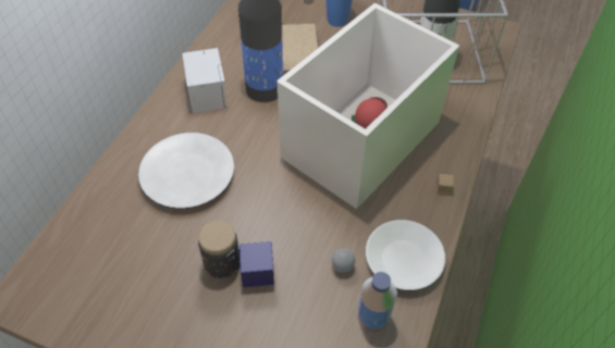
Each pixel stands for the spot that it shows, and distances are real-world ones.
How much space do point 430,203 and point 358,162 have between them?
0.679ft

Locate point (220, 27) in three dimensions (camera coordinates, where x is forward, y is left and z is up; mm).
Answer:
(1520, 219, 369)

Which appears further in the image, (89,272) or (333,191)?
(333,191)

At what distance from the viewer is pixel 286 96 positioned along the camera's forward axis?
1.105 metres

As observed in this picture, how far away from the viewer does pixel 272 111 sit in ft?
4.422

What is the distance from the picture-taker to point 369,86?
139.4 centimetres

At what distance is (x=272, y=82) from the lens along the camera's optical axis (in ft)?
4.329

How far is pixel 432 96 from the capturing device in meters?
1.195

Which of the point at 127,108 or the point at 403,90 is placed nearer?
the point at 403,90

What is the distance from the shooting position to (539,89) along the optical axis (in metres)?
2.514

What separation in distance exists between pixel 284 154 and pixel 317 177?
87 millimetres

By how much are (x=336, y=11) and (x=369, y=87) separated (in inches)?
9.05

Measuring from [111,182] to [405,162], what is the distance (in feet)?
1.969

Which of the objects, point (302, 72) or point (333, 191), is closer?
point (302, 72)

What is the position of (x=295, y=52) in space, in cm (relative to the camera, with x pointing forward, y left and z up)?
(142.3, 2.8, 28.6)

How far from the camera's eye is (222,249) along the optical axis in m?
1.026

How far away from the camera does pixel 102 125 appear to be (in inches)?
56.95

